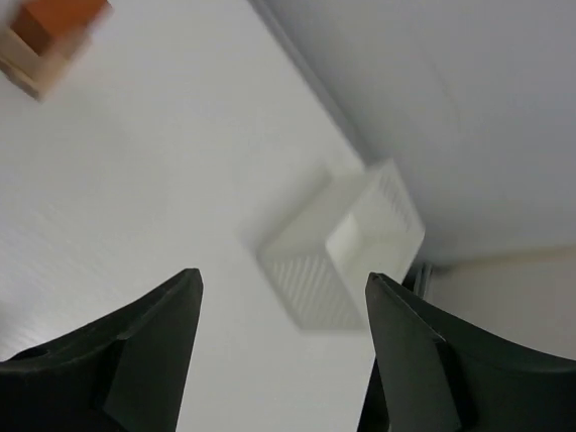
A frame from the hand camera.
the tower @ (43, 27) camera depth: 0.261 m
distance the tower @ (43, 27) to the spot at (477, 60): 0.532 m
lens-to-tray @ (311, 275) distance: 0.427 m
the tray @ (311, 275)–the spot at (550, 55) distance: 0.435 m
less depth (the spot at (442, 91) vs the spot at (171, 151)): the spot at (171, 151)
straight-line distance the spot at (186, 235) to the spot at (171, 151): 0.086 m
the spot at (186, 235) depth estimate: 0.394 m
